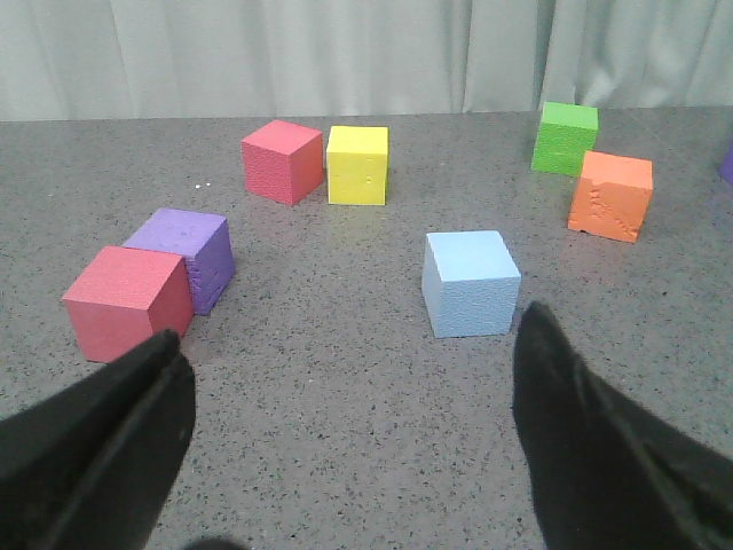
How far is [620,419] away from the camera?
0.260 feet

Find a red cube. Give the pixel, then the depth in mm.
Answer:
(129, 300), 376 mm

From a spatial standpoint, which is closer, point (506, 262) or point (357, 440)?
point (357, 440)

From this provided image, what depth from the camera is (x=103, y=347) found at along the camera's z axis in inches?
15.75

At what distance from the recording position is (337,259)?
51.6 centimetres

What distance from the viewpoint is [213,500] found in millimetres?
330

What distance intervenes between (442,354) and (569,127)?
0.33 metres

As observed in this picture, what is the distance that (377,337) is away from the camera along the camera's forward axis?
0.44 meters

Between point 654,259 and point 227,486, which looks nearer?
point 227,486

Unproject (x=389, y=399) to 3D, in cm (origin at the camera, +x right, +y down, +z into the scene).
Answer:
(1.6, 10.4, 39.0)

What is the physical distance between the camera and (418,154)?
68.8 centimetres

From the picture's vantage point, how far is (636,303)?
475mm

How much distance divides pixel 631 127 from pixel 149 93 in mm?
640

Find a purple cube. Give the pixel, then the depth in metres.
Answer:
[186,253], 0.420 metres

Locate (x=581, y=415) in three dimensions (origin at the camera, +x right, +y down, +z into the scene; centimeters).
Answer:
(3.3, 2.6, 8.7)

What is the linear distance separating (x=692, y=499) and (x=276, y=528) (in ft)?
0.97

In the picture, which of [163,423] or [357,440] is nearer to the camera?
[163,423]

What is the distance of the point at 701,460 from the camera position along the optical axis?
71 millimetres

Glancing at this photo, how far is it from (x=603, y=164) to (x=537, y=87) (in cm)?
27.7
